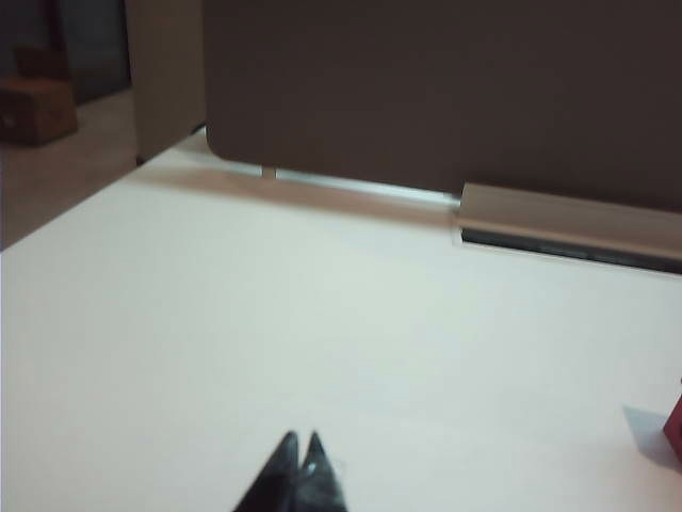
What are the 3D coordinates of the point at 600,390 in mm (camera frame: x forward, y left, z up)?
(433, -223, -119)

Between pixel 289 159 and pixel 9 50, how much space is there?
3197mm

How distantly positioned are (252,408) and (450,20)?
0.56 m

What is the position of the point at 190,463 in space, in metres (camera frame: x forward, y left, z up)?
(0.321, 0.105, -0.136)

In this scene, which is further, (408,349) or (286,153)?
(286,153)

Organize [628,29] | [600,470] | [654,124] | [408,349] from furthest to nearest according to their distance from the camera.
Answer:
[654,124] → [628,29] → [408,349] → [600,470]

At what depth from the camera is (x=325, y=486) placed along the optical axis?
0.261 feet

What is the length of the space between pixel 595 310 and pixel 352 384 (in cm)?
32.0

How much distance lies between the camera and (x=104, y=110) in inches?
132.99

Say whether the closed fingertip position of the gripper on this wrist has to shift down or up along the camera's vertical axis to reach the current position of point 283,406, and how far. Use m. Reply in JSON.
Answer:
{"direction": "down", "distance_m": 0.077}

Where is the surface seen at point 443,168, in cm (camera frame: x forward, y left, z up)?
(76.0, -14.7, 14.0)

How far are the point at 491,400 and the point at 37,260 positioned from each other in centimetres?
47.6

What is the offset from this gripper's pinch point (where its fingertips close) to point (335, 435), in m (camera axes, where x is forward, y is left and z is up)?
(0.259, 0.002, -0.092)

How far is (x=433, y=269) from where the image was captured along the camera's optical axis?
1.964 feet

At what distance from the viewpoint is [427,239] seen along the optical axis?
67.4 cm

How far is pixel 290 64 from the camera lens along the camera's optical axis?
0.71 meters

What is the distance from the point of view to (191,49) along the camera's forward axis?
2161 mm

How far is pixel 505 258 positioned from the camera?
2.121 feet

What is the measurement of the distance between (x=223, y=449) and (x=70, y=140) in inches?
117.09

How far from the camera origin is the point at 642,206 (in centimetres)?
74.2

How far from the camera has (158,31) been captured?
7.147 ft

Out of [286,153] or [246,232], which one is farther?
[286,153]

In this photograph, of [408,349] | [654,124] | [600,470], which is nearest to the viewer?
[600,470]

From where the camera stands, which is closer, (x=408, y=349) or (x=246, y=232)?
(x=408, y=349)

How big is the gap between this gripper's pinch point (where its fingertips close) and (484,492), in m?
0.28

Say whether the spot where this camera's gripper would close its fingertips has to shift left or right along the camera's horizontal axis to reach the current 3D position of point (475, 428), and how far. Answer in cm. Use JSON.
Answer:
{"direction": "right", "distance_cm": 10.7}

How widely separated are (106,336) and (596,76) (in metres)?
0.67
